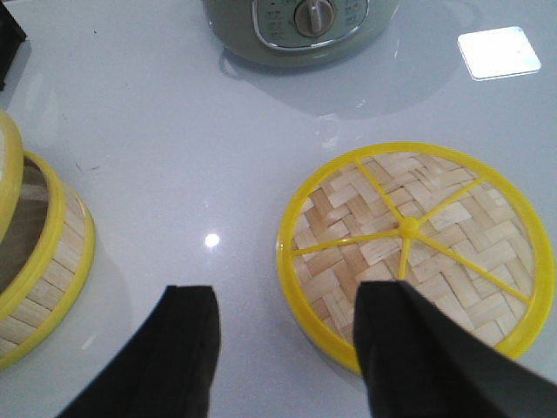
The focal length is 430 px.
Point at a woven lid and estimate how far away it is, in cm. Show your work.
Pixel: (419, 213)
Edges: (278, 265), (548, 242)
Size in the image = √((548 − 278)² + (265 − 242)²) = 271 px
Physical size ≈ 21.8 cm
Distance = focal length × physical size / size in the image = 430 × 21.8 / 271 = 34.6 cm
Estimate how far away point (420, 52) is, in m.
0.513
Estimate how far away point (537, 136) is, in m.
0.425
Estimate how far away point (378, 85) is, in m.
0.495
